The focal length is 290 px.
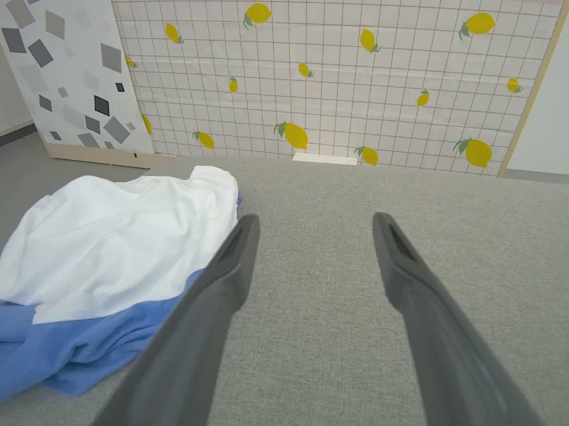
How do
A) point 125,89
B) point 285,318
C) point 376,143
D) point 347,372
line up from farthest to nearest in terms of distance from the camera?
point 125,89 → point 376,143 → point 285,318 → point 347,372

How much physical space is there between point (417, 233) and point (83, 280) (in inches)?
12.09

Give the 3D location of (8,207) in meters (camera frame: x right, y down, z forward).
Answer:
(-0.951, -0.019, 1.022)

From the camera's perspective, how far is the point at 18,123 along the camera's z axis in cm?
145.1

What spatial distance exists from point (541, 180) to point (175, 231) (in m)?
1.283

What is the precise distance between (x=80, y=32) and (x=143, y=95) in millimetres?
255

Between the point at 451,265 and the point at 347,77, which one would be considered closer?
the point at 451,265

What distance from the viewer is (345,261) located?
0.280 metres

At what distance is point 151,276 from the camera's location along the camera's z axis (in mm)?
240

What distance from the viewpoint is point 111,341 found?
21.2cm

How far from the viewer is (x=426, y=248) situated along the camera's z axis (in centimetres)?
28.7

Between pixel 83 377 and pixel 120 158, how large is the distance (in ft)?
3.815

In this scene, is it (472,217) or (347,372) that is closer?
(347,372)

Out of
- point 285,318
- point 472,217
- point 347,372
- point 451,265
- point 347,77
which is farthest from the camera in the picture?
point 347,77

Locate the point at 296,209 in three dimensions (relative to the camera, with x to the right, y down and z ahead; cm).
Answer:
(1.5, -0.4, 35.4)

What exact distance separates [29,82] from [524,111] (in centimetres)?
166.1

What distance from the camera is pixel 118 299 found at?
0.746 feet

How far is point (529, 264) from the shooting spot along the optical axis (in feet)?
0.864

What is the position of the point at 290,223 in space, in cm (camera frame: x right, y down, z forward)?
(0.7, 1.2, 33.3)

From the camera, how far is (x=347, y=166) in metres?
0.461

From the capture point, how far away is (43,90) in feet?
3.528

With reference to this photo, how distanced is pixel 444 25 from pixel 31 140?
72.65 inches

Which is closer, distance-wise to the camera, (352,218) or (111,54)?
(352,218)
